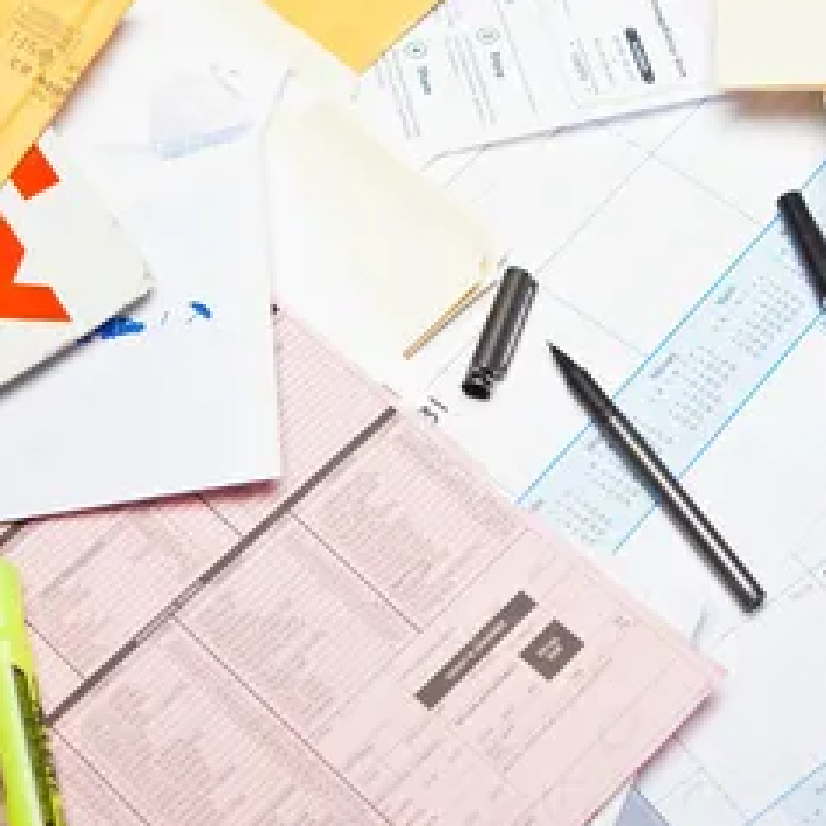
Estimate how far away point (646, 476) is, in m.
0.745
